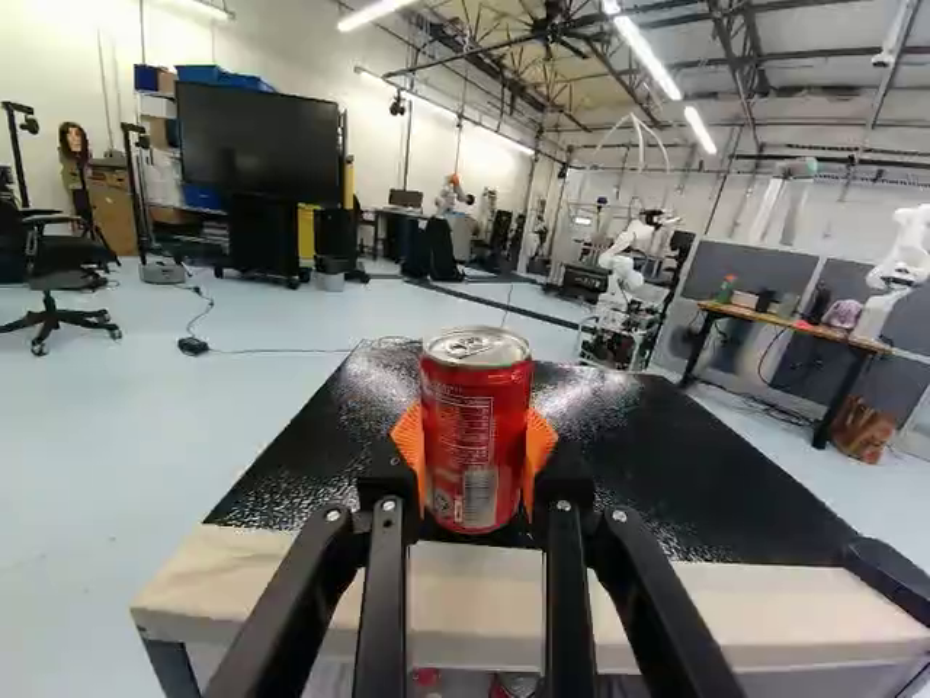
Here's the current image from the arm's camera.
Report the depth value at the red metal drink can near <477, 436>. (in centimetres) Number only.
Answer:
16.9
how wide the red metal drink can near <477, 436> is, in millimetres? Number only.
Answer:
51
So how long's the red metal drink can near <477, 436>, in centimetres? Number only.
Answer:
11.0
